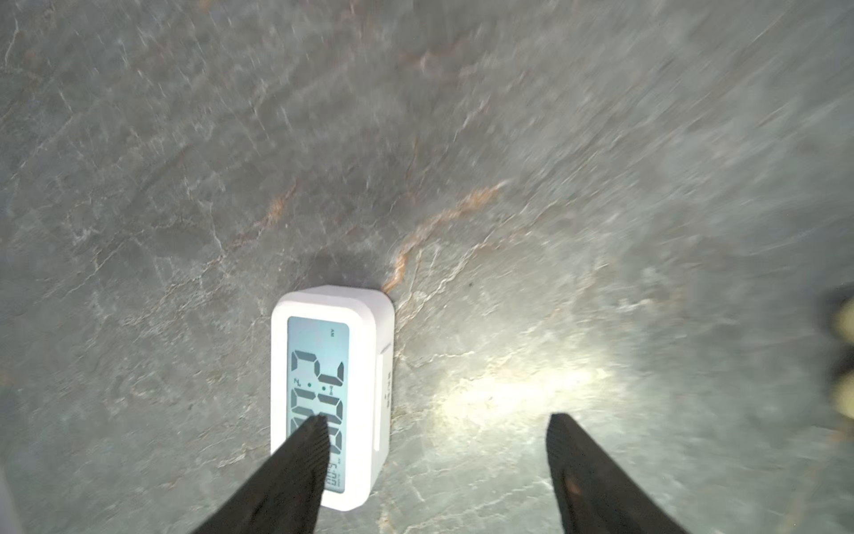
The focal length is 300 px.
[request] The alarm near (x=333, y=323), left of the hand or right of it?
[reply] left
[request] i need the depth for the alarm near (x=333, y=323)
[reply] approximately 165 mm
